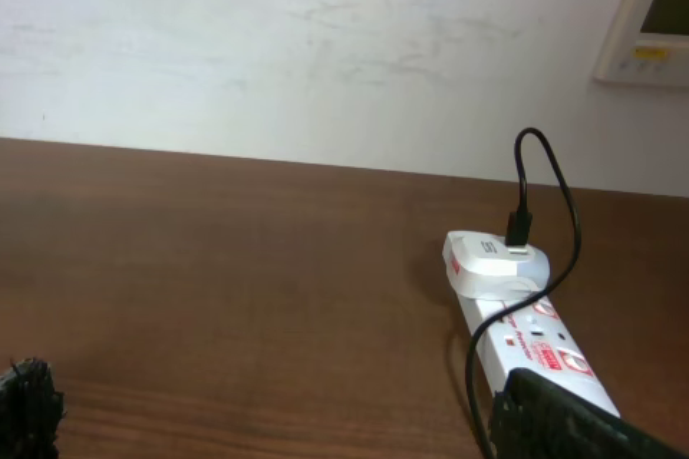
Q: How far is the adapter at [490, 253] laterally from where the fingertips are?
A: right 0.154 m
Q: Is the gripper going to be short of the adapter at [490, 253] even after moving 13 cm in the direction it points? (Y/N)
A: Y
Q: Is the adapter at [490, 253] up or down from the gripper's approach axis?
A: down
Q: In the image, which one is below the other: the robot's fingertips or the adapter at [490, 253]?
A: the robot's fingertips
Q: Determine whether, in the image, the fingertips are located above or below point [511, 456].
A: above
